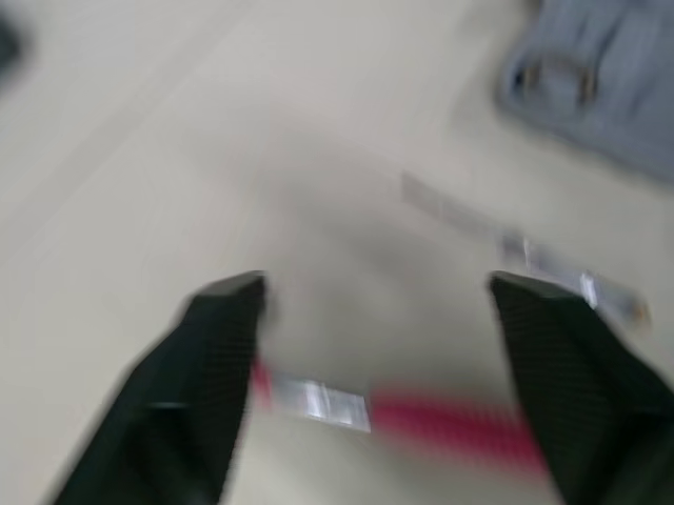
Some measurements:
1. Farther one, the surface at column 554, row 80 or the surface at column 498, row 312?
the surface at column 554, row 80
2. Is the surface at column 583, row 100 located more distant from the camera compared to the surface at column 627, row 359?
yep
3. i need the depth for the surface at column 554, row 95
9.1 in
